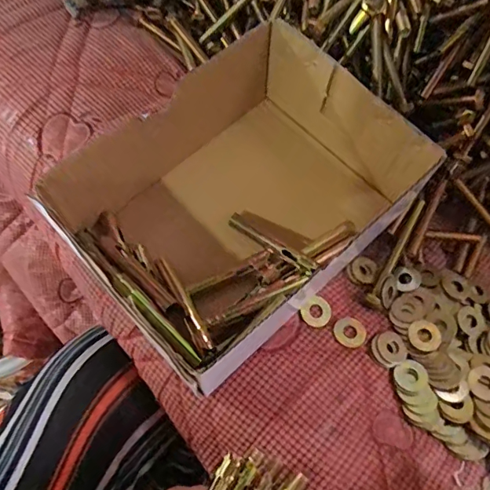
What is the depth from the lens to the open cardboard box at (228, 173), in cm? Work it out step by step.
Edge pixels: (115, 299), (354, 76)
True size across the line of sight ≈ 19.6 cm
Size in the image = √((354 - 115)² + (299 - 76)²) = 327 px
Focal length ≈ 470 px
Depth = focal length × true size / size in the image = 470 × 19.6 / 327 = 28.2 cm
